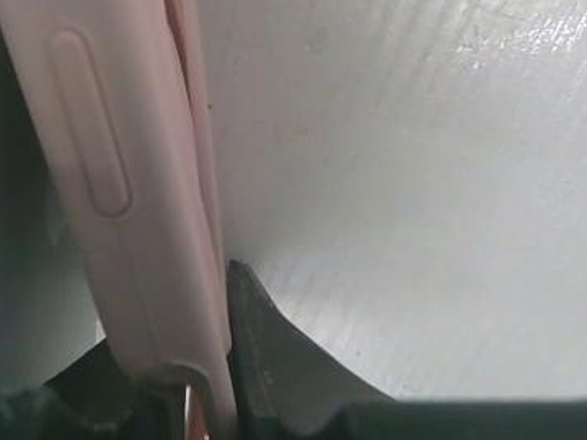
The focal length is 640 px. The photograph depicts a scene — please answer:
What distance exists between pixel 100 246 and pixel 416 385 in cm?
12.3

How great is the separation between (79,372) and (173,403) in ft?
0.045

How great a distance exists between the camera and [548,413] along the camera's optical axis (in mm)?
36

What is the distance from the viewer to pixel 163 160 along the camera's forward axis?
62 mm

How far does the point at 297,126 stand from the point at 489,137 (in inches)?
1.58

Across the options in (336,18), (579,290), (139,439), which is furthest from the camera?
(579,290)

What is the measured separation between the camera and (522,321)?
0.161m

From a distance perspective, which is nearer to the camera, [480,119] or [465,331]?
[480,119]

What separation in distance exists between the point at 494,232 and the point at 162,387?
0.094 metres

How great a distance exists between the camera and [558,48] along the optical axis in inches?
5.11

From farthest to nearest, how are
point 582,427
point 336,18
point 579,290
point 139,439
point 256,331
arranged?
point 579,290 → point 336,18 → point 256,331 → point 139,439 → point 582,427

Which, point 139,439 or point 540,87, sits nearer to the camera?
point 139,439

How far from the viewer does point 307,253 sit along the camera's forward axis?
0.497ft

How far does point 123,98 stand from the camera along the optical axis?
0.059m

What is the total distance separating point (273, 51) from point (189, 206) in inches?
2.77

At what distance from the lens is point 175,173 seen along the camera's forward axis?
0.209 feet

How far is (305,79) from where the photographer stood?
0.432 ft

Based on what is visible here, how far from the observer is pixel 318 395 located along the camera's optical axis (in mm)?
77

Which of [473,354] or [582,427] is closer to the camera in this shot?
[582,427]

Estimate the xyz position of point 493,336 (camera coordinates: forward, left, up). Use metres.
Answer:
(0.163, -0.048, -0.028)

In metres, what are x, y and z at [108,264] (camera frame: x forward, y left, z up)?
(0.066, 0.020, -0.005)

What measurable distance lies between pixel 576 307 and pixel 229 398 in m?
0.109

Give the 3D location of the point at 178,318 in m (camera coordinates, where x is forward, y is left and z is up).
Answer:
(0.069, 0.013, -0.011)
